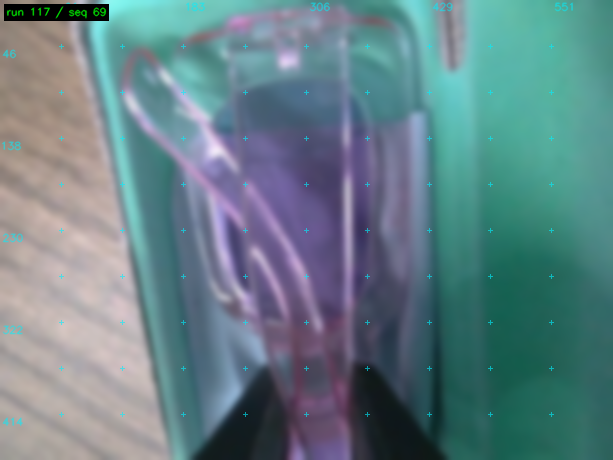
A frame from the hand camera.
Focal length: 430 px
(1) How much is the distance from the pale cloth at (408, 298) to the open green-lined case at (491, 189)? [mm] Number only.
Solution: 29
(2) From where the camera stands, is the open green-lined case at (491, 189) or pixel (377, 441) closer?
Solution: pixel (377, 441)
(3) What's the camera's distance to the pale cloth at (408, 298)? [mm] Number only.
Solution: 93
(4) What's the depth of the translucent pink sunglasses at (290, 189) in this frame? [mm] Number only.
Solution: 86
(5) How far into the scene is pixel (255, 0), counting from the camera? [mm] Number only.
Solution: 77
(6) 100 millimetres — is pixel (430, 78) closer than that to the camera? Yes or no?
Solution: Yes.
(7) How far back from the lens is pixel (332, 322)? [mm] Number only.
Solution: 92
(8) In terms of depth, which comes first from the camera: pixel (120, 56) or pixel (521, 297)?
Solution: pixel (120, 56)
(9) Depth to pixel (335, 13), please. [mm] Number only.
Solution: 76
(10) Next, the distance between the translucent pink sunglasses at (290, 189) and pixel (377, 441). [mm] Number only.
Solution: 47
